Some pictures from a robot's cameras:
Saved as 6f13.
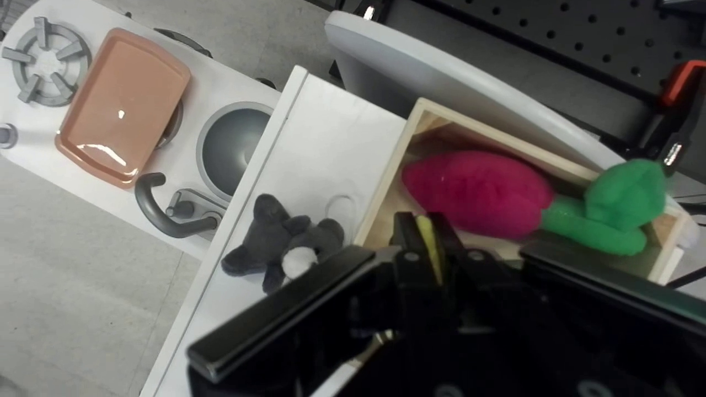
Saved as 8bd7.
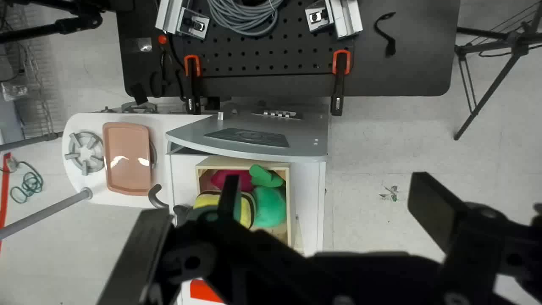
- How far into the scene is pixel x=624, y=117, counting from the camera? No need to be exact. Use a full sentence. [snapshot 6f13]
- The distance between the lens and pixel x=624, y=117 is 353 mm.
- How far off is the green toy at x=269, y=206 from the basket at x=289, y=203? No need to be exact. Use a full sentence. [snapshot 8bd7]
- The distance from the basket at x=289, y=203 to the green toy at x=269, y=206 is 27 mm.
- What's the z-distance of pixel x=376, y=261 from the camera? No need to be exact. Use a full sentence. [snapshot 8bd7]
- Pixel x=376, y=261 sits 94 mm from the camera.
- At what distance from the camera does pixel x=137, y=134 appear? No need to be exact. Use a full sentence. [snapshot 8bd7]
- Pixel x=137, y=134 sits 880 mm from the camera.
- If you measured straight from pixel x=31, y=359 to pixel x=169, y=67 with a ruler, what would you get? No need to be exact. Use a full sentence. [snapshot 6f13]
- Pixel x=169, y=67 lies at a distance from pixel x=31, y=359 of about 1057 mm.
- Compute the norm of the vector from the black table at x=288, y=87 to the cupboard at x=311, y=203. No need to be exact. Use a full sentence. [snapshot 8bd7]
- The distance of the black table at x=288, y=87 from the cupboard at x=311, y=203 is about 215 mm.
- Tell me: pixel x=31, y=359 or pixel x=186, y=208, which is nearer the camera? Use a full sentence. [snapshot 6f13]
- The nearer to the camera, of pixel x=31, y=359 and pixel x=186, y=208, is pixel x=186, y=208.
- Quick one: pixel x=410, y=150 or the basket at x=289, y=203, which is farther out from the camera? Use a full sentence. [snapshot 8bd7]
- Comparing how far the basket at x=289, y=203 and pixel x=410, y=150 are from the camera, the farther is pixel x=410, y=150.
